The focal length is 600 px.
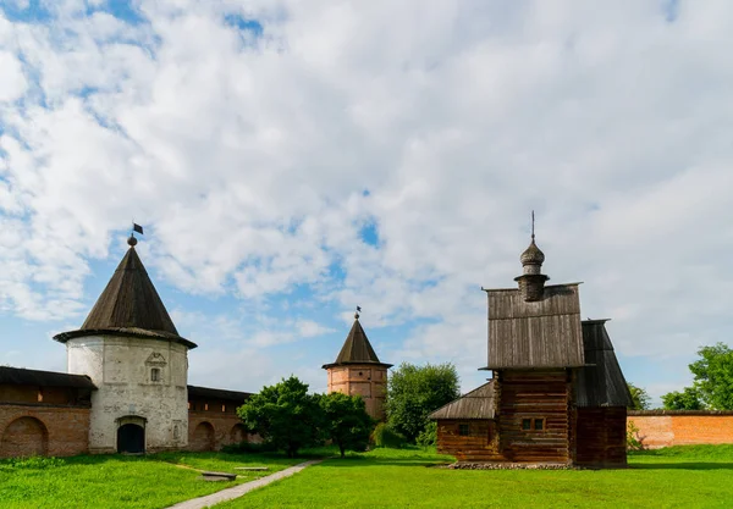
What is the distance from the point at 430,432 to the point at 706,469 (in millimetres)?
19059

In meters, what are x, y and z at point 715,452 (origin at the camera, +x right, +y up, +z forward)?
(17.69, -10.04, 30.62)

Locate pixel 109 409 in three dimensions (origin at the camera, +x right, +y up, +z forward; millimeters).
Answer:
(-11174, -6742, 26234)

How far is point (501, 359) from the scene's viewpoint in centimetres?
2603

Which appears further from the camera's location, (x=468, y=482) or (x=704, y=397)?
(x=704, y=397)

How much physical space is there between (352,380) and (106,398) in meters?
22.2

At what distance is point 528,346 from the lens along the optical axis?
1029 inches

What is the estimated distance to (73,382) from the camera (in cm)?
2545

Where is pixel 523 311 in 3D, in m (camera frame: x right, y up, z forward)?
(7.14, -2.61, 27.45)

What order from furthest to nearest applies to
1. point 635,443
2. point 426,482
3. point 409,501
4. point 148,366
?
point 635,443 > point 148,366 > point 426,482 > point 409,501

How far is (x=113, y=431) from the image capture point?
26047mm

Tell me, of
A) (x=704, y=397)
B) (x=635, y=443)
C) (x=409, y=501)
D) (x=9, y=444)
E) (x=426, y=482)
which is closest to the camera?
(x=409, y=501)

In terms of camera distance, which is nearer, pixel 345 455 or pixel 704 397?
pixel 345 455

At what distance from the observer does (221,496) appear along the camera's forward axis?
15641mm

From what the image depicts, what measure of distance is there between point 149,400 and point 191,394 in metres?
3.62

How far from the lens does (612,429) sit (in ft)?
84.0

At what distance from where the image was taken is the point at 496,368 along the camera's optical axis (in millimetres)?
25750

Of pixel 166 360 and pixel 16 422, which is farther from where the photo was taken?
pixel 166 360

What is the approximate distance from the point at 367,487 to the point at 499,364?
426 inches

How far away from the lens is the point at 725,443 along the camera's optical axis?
31.5m

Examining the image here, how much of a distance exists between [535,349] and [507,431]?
367 centimetres

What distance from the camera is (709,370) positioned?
158ft

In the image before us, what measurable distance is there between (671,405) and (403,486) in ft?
118
